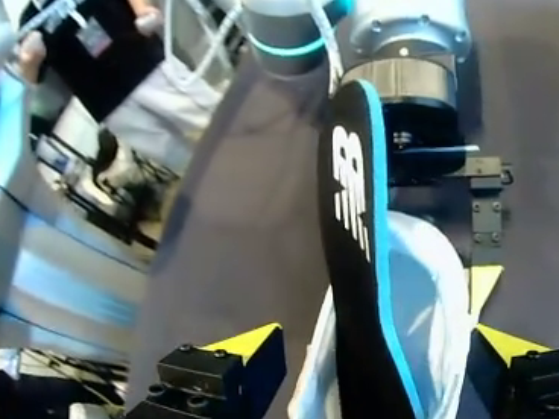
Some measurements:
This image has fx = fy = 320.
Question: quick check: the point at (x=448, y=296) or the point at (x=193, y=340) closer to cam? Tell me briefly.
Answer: That's the point at (x=448, y=296).

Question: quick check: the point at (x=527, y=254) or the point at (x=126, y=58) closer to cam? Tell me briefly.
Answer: That's the point at (x=527, y=254).

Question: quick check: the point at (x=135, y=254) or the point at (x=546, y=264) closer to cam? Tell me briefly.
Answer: That's the point at (x=546, y=264).

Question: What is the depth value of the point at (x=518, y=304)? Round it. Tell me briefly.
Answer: The camera is 18 centimetres from the point at (x=518, y=304).

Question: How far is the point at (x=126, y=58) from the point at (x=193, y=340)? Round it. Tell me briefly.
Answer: Looks like 110 centimetres.

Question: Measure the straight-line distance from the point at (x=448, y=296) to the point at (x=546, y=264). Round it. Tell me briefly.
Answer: Around 12 centimetres.

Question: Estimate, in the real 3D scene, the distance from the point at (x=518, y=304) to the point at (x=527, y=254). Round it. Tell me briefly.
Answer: Looks like 4 centimetres.

